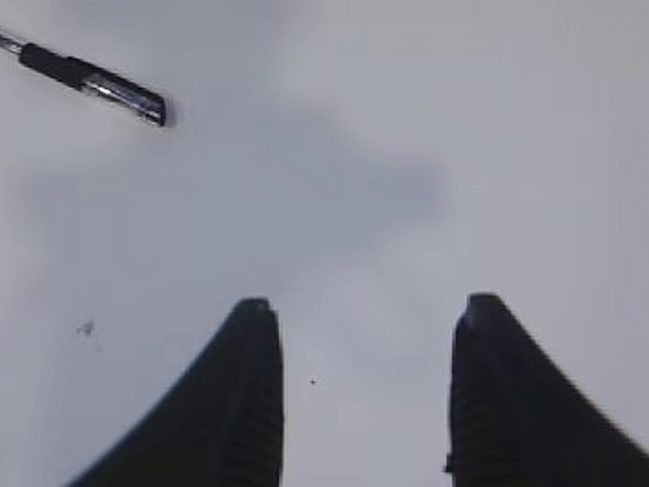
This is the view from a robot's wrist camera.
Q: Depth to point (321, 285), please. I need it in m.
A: roughly 0.383 metres
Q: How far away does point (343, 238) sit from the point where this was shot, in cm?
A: roughly 38.6 centimetres
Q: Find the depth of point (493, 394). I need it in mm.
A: roughly 93 millimetres
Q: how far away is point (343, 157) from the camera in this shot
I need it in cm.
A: roughly 39.1 centimetres
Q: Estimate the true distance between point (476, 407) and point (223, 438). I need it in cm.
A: roughly 3.1 centimetres
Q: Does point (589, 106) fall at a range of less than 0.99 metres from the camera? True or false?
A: true
